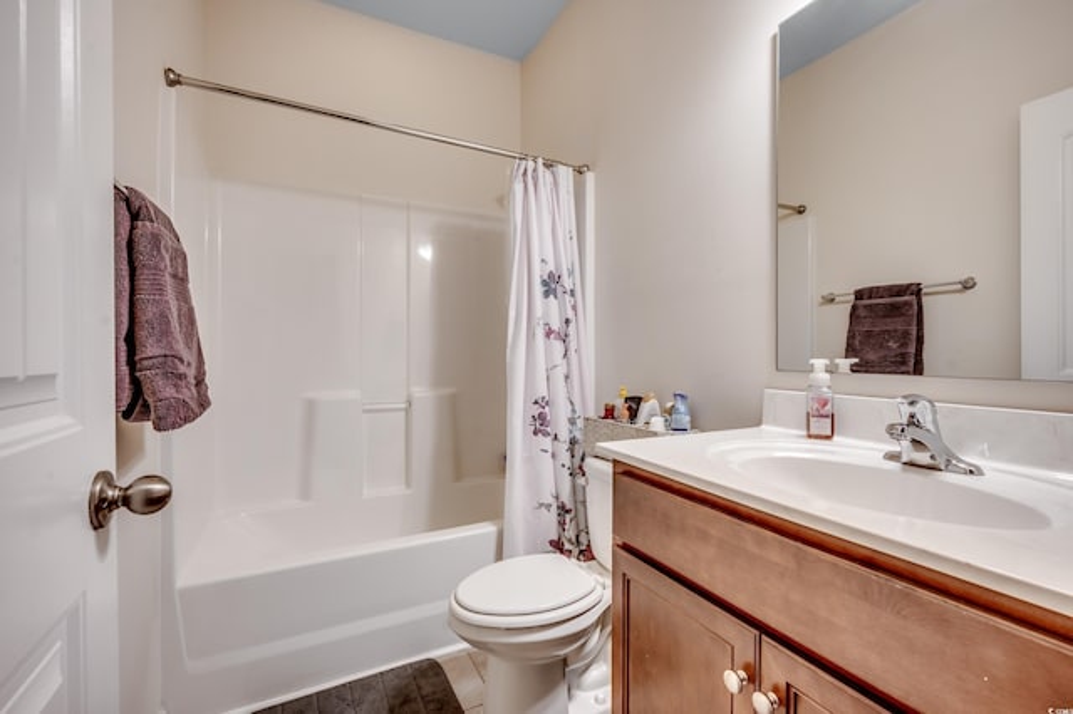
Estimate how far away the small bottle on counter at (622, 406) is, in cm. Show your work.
Opposite edges: (622, 386), (625, 423)
True span ≈ 12.5 cm
Apparent span = sqrt((625 - 622)^2 + (423 - 386)^2) = 37 px
Focal length ≈ 460 px
Depth = focal length * true span / apparent span = 460 * 12.5 / 37 = 155.4 cm
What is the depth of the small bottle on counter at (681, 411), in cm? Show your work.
Opposite edges: (680, 392), (680, 431)
True span ≈ 11.2 cm
Apparent span = 431 - 392 = 39 px
Depth = focal length * true span / apparent span = 460 * 11.2 / 39 = 132.1 cm
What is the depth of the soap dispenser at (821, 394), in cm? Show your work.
Opposite edges: (820, 358), (820, 439)
True span ≈ 18.0 cm
Apparent span = 439 - 358 = 81 px
Depth = focal length * true span / apparent span = 460 * 18.0 / 81 = 102.2 cm
